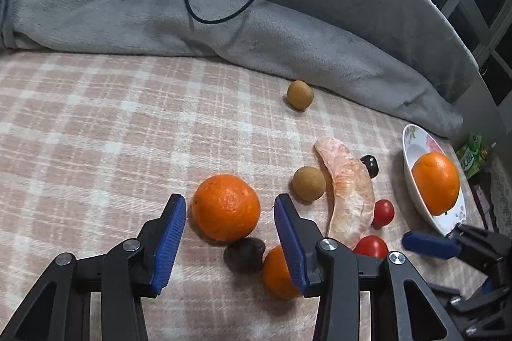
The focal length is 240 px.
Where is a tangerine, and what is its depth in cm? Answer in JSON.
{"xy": [225, 205], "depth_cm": 12.2}
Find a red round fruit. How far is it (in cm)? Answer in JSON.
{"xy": [373, 246], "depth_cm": 13.9}
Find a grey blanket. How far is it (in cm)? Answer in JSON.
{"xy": [62, 5], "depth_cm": 16.1}
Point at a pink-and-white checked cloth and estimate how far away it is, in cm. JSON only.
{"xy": [66, 151], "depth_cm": 13.3}
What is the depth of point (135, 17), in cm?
19.2
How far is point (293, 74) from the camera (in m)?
0.260
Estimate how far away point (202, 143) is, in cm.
17.6
